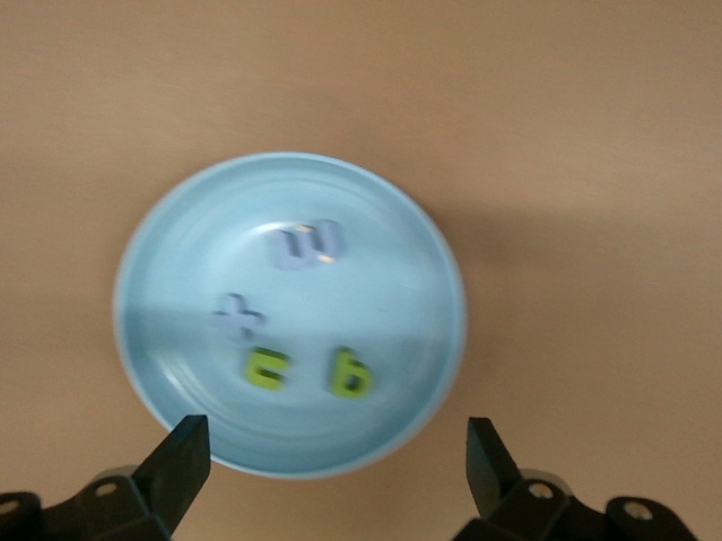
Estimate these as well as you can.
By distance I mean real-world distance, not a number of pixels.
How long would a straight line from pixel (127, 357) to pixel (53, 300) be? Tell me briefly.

Roughly 67 mm in a straight line.

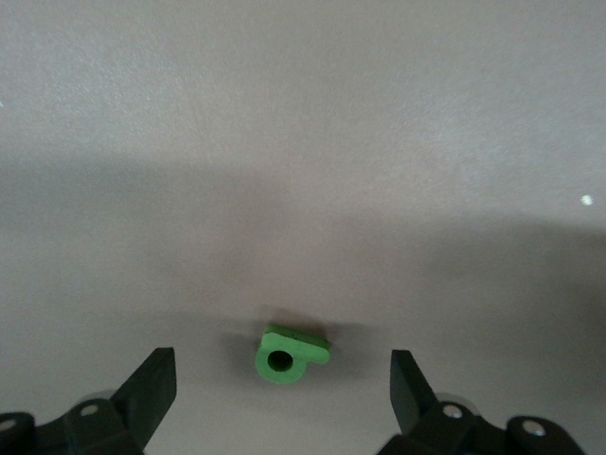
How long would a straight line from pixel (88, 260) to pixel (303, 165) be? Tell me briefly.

Roughly 107 mm in a straight line.

